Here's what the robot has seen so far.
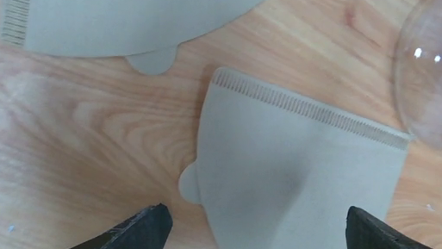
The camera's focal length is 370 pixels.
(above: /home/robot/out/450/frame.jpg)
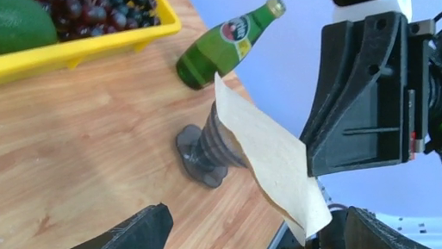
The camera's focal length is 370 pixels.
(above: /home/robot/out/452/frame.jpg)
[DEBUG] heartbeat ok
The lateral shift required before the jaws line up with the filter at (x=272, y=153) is 1.0 centimetres to the right.
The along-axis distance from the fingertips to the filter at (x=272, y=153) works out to 4.3 centimetres.
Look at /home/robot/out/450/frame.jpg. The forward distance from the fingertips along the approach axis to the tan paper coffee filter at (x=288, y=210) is 1.6 centimetres.
